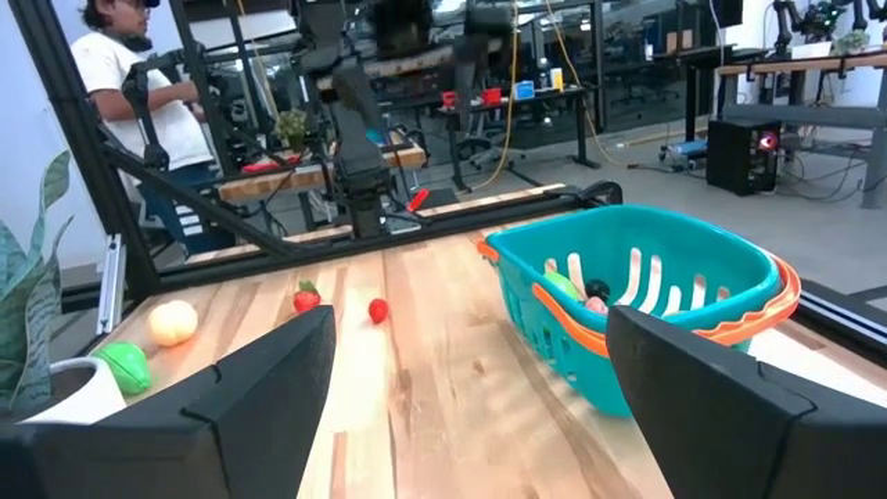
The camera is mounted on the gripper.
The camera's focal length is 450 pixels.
Q1. What left-right shift would put the TCP in line with the red strawberry at (377, 305)?
a: 8.3 cm right
b: 8.3 cm left
A1. b

Q2. How much further along its pointing direction must the tool tip go to reach the level of the red strawberry at (377, 305)?
a: 90.5 cm
b: 22.7 cm
c: 57.0 cm
d: 36.0 cm
A2. d

